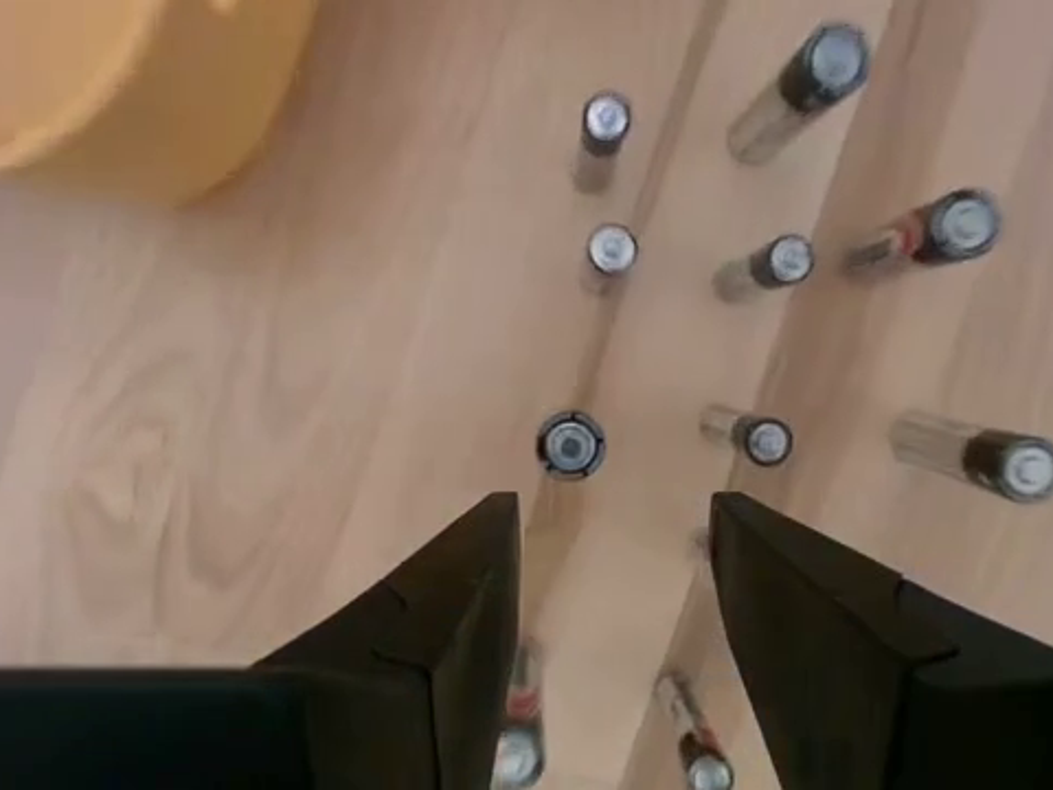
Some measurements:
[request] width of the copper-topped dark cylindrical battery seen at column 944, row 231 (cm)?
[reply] It measures about 1.3 cm.
